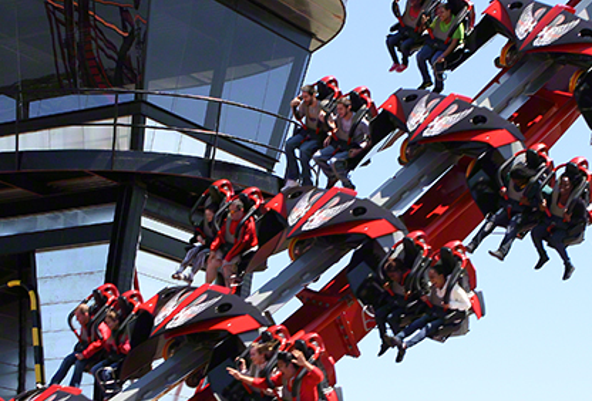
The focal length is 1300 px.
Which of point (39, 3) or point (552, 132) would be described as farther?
point (39, 3)

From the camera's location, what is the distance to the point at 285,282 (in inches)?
418

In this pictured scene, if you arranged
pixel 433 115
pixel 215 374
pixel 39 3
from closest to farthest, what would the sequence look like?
pixel 215 374 → pixel 433 115 → pixel 39 3

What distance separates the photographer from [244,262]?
10.8 m

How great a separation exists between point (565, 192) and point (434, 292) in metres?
1.55

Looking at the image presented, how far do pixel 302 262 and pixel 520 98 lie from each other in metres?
2.81

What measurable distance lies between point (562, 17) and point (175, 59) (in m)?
6.13

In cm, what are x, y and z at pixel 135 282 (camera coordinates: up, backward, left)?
(-103, -1636, 202)

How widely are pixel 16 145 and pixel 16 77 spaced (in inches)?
43.2

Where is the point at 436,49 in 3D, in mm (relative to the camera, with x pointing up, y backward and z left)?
(1411, -12131, -1306)

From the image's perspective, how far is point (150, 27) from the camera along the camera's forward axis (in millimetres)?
16348

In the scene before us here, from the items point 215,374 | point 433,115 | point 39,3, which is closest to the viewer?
point 215,374

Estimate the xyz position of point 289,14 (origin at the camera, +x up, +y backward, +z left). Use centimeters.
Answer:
(256, -1799, 9)

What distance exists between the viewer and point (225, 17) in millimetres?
17062

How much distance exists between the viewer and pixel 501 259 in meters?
10.8

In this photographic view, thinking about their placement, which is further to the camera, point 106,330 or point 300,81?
point 300,81

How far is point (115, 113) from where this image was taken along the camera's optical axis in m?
16.3

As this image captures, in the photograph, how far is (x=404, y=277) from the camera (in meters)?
9.99

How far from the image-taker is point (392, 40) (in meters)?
12.3

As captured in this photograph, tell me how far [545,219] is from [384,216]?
1.34 m

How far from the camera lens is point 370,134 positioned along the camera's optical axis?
37.6ft

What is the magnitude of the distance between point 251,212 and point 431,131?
1.73m
